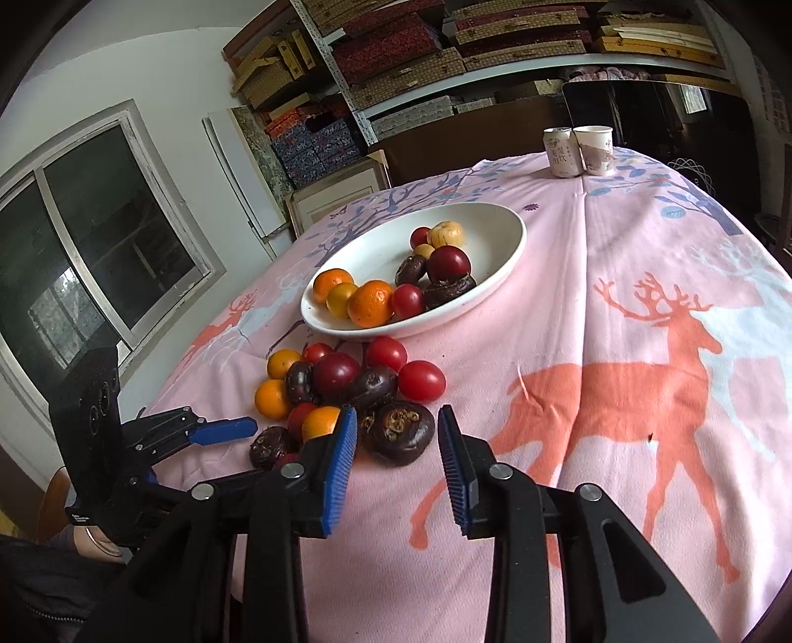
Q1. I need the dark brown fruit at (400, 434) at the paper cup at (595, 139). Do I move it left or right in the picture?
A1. right

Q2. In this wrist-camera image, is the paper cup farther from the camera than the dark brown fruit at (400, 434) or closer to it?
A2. farther

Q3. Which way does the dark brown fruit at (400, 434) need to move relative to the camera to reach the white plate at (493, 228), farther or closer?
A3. farther

